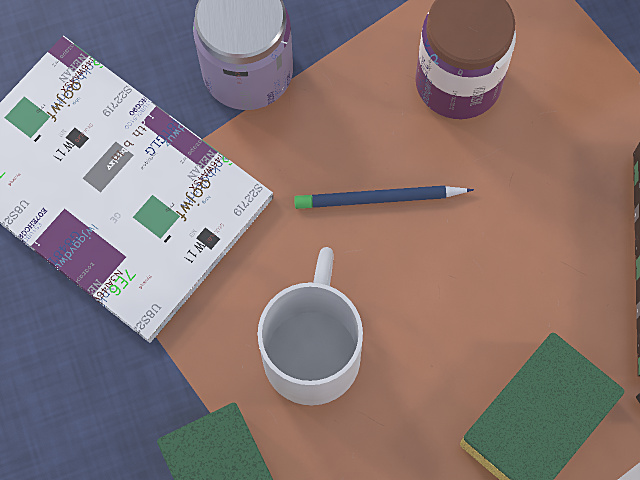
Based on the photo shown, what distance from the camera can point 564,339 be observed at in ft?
3.30

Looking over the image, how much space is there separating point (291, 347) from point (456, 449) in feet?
0.47

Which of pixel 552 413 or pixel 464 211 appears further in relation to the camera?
pixel 464 211

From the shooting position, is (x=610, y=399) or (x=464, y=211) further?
(x=464, y=211)

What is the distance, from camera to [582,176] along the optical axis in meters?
1.04

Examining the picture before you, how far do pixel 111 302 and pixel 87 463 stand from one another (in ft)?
0.40

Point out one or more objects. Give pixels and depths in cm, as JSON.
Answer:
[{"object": "jar", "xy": [464, 56], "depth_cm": 96.2}, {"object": "book", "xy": [117, 189], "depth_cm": 103.1}]

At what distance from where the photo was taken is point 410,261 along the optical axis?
1025mm

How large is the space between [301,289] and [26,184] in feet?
0.81

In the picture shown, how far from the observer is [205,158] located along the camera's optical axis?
40.87 inches

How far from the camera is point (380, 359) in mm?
1002

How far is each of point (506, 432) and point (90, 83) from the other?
1.398 feet

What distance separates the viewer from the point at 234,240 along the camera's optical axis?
3.381 ft

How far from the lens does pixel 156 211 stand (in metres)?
1.02

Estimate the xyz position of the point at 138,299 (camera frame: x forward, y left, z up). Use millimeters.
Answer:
(1004, 138, -45)

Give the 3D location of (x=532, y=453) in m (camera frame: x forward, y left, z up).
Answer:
(0.945, -0.152, -0.152)

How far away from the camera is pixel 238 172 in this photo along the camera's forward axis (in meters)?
1.03
